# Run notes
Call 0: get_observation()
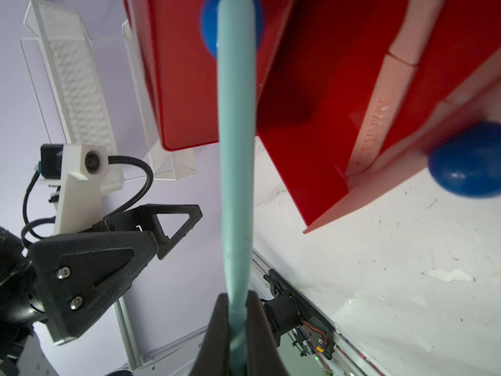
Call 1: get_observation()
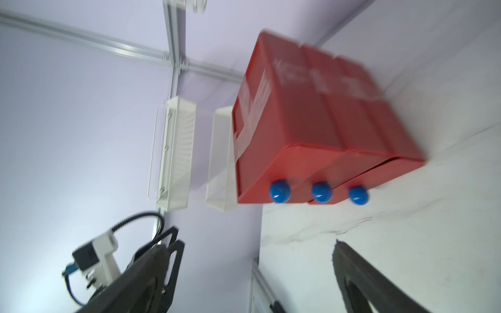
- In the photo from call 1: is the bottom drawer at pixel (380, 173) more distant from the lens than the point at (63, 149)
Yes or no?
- No.
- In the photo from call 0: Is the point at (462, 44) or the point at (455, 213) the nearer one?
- The point at (462, 44).
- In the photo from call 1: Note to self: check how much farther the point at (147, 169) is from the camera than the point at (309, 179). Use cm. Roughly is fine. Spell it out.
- Thirty-eight centimetres.
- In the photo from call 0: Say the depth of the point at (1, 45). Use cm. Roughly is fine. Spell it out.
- Forty centimetres.
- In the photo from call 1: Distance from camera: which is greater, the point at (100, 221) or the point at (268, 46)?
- The point at (100, 221).
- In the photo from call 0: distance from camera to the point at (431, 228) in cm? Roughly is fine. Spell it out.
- Twenty-two centimetres.
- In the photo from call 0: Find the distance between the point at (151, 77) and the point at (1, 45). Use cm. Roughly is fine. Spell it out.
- Fifty-seven centimetres.
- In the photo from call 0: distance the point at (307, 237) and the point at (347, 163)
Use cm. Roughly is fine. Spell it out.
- Twenty-three centimetres.
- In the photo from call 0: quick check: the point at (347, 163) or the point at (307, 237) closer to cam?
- The point at (347, 163).
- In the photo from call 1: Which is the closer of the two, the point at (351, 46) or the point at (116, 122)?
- The point at (351, 46).
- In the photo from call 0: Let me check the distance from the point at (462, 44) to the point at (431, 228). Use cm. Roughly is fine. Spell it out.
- Sixteen centimetres.
